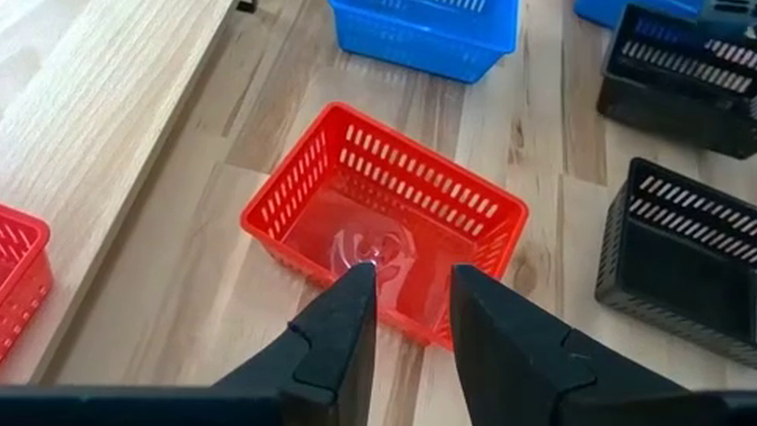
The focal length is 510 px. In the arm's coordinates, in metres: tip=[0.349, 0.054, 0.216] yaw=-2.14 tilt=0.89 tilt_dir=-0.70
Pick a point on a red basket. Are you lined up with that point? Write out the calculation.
Red basket: pixel (386, 221)
Going straight down, the gripper lands at: (335, 423)
Offset right in the image ≈ 0.032 m
Offset up in the image ≈ 0.137 m
Image right, in the arm's axes = (cos(yaw), sin(yaw)) = (cos(-2.14), sin(-2.14)) = (-0.539, -0.842)
Image up, in the arm's axes = (-sin(yaw), cos(yaw)) = (0.842, -0.539)
Move = offset right × image right + offset up × image up = 0.032 × (-0.539, -0.842) + 0.137 × (0.842, -0.539) = (0.098, -0.101) m
New position = tip + move = (0.349, 0.054) + (0.098, -0.101) = (0.447, -0.047) m
Length of the move = √(0.098² + (-0.101)²) = 0.141 m
Lined up (within 0.02 m)? 0.141 ≥ 0.02, so no
